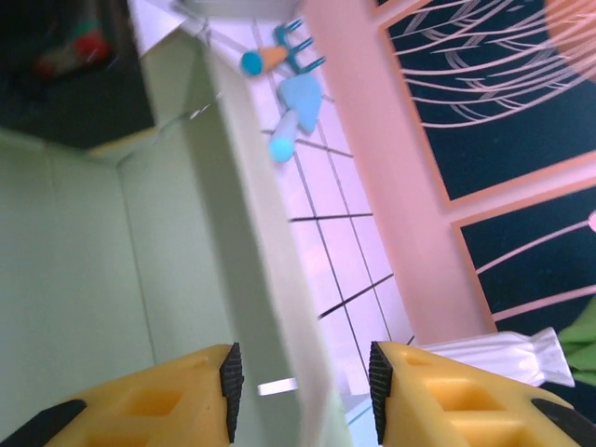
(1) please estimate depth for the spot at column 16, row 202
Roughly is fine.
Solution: 17 centimeters.
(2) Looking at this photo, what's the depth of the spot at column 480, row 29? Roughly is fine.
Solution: 54 centimeters.
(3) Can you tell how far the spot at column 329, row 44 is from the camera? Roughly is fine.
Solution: 65 centimeters.
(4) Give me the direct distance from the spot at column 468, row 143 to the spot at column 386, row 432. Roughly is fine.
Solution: 56 centimeters.
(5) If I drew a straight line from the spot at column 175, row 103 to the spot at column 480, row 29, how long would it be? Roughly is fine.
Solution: 54 centimeters.
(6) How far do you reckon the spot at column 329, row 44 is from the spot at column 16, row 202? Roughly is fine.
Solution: 61 centimeters.
